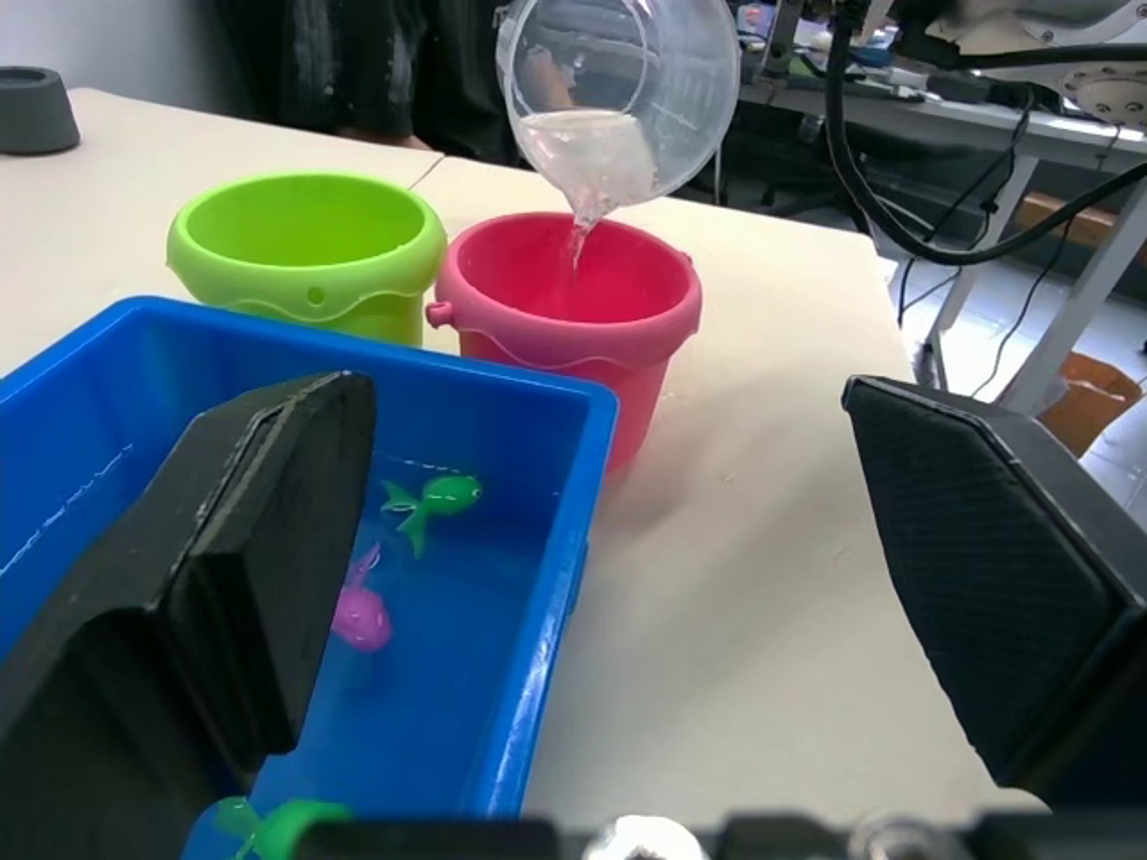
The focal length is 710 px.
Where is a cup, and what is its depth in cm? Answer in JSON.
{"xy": [540, 326], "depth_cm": 28.7}
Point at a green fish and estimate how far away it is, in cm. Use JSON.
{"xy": [452, 493], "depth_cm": 29.0}
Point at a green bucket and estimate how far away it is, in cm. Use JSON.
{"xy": [344, 285], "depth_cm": 30.3}
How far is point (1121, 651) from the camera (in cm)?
5.6
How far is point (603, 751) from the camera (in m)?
0.241
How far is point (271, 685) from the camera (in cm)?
6.5
